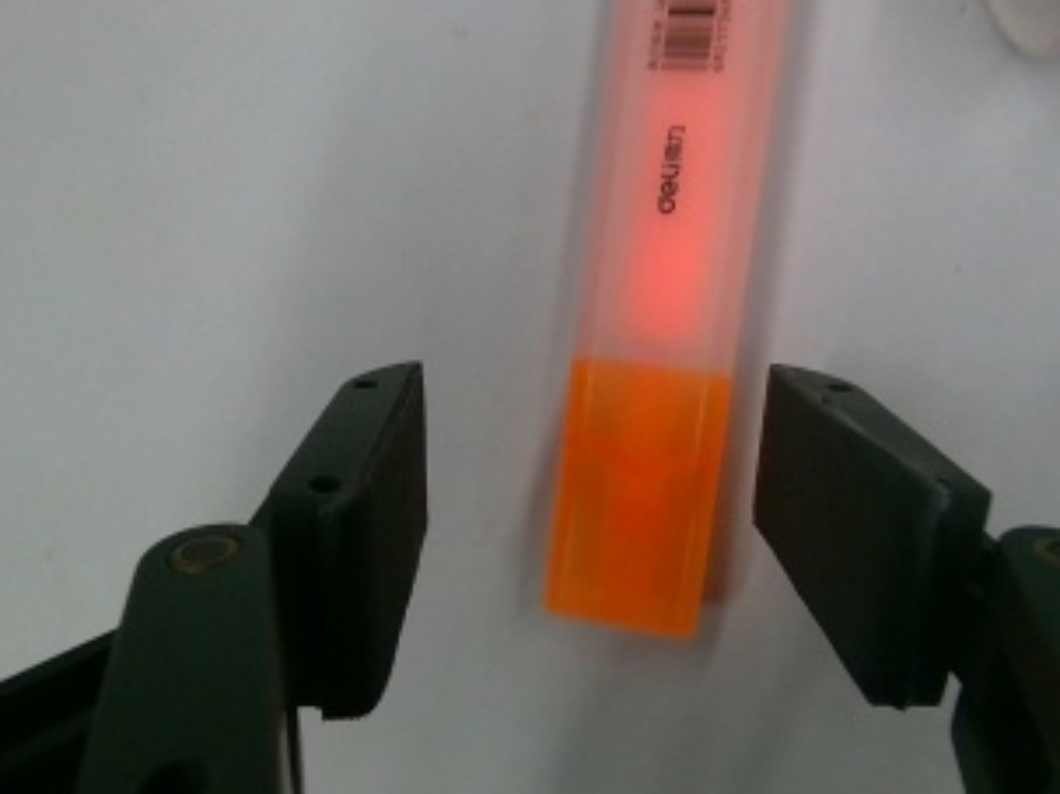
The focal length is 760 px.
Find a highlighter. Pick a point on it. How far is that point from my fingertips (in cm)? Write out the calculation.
Where the fingertips would meet: pixel (613, 429), depth ≈ 11.2 cm
Highlighter: pixel (662, 327), depth ≈ 11.1 cm
Forward = object depth - fingertip depth = 11.1 - 11.2 = -0.1 cm
Right of the fingertips ≈ 0.7 cm
Down from the fingertips ≈ -1.5 cm
Total distance = √(forward² + right² + down²) = √((-0.1)² + 0.7² + (-1.5)²) = 1.7 cm
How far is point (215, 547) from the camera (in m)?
0.07
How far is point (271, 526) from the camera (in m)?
0.07
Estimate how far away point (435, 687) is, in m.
0.14
